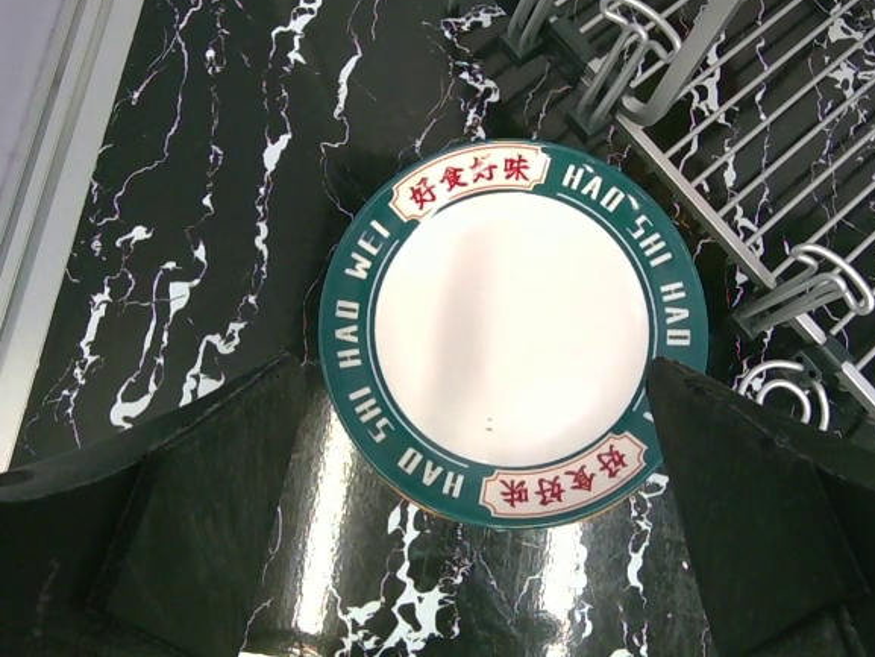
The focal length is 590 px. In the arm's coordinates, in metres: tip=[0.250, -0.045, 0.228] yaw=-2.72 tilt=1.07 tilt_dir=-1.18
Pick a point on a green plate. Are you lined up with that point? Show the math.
Green plate: pixel (507, 289)
Where the gripper would land if it went straight down: (464, 399)
Gap right in the picture ≈ 0.022 m
Gap up in the picture ≈ 0.059 m
Picture right, in the arm's axes = (cos(yaw), sin(yaw)) = (cos(-2.72), sin(-2.72)) = (-0.912, -0.409)
Picture up, in the arm's axes = (-sin(yaw), cos(yaw)) = (0.409, -0.912)
Move = gap right × picture right + gap up × picture up = 0.022 × (-0.912, -0.409) + 0.059 × (0.409, -0.912) = (0.004, -0.063) m
Target = tip + move = (0.250, -0.045) + (0.004, -0.063) = (0.254, -0.108) m
Distance to move = √(0.004² + (-0.063)²) = 0.063 m
Lined up (within 0.02 m)? 0.063 ≥ 0.02, so no
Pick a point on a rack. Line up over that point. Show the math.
Rack: pixel (780, 69)
Where the gripper would land if it went straight down: (464, 399)
Gap right in the picture ≈ 0.221 m
Gap up in the picture ≈ 0.236 m
Picture right, in the arm's axes = (cos(yaw), sin(yaw)) = (cos(-2.72), sin(-2.72)) = (-0.912, -0.409)
Picture up, in the arm's axes = (-sin(yaw), cos(yaw)) = (0.409, -0.912)
Move = gap right × picture right + gap up × picture up = 0.221 × (-0.912, -0.409) + 0.236 × (0.409, -0.912) = (-0.105, -0.306) m
Target = tip + move = (0.250, -0.045) + (-0.105, -0.306) = (0.145, -0.351) m
Distance to move = √((-0.105)² + (-0.306)²) = 0.324 m
Lined up already (within 0.02 m)? 0.324 ≥ 0.02, so no
